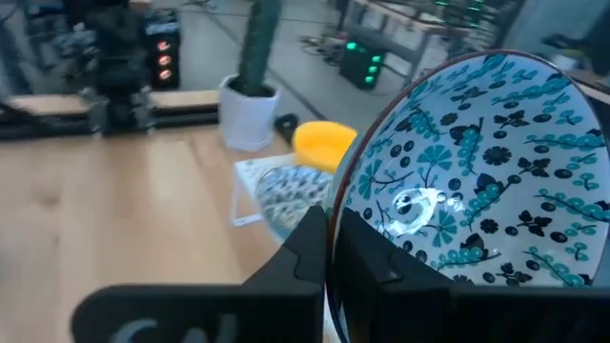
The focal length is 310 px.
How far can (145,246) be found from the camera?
0.530 meters

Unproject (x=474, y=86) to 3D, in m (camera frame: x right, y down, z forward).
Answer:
(0.070, -0.036, 0.127)

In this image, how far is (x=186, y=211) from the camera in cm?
60.7

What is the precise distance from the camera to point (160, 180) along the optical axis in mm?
659

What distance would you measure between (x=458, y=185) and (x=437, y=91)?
54mm

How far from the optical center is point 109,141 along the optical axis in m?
0.734

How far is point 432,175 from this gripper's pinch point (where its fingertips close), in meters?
0.069

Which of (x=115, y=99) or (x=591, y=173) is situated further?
(x=115, y=99)

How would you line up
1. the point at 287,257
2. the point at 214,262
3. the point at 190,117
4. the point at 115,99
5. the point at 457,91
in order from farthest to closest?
1. the point at 190,117
2. the point at 115,99
3. the point at 214,262
4. the point at 457,91
5. the point at 287,257

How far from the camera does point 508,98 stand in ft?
0.441

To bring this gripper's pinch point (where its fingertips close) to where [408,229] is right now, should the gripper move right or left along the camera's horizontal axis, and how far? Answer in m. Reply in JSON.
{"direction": "right", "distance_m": 0.039}

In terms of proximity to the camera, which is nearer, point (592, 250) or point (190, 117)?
point (592, 250)

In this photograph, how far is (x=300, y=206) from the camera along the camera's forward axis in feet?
1.439

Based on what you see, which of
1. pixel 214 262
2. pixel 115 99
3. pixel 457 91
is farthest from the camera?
pixel 115 99

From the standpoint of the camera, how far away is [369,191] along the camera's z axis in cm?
13.7

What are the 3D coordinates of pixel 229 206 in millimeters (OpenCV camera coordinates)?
(-155, 69, 635)

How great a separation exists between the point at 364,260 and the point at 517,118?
0.385 ft

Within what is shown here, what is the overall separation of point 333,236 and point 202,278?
462 mm

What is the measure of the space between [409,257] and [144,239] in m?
0.570

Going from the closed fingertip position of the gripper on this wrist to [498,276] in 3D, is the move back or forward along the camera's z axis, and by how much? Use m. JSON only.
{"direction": "forward", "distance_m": 0.041}

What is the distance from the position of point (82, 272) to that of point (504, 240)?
22.26 inches

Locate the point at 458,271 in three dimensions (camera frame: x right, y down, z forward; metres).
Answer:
(0.076, 0.048, 0.152)

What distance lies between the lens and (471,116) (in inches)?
5.49

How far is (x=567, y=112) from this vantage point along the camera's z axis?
0.440ft

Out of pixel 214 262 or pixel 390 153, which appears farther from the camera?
pixel 214 262

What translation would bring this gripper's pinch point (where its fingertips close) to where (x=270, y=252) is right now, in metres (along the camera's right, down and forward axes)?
(-0.073, 0.125, 0.446)

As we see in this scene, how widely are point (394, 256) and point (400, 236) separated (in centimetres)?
8.5
